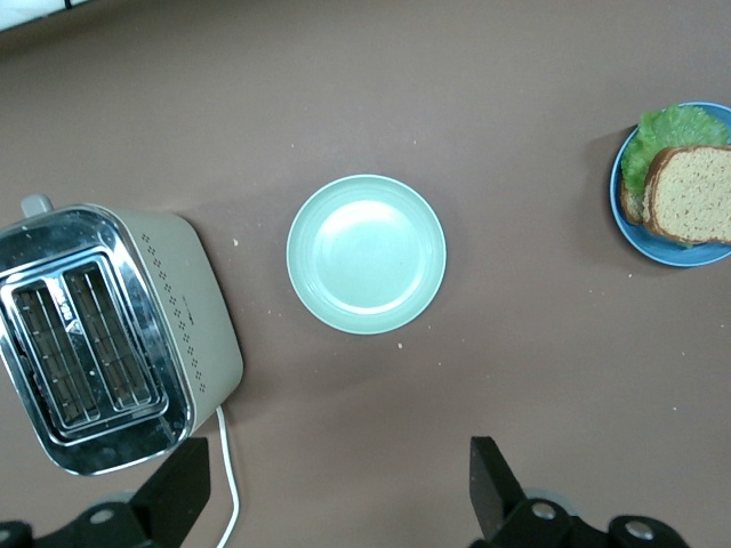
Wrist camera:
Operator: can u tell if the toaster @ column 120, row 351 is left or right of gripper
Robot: left
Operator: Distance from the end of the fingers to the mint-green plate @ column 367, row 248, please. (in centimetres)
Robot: about 42 cm
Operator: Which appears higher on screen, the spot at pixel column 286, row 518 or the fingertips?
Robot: the fingertips
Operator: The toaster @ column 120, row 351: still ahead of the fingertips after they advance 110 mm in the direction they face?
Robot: yes
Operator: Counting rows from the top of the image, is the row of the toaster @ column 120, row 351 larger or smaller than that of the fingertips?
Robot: smaller
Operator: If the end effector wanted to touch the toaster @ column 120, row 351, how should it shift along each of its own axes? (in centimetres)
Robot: left 24 cm, down 3 cm, forward 27 cm
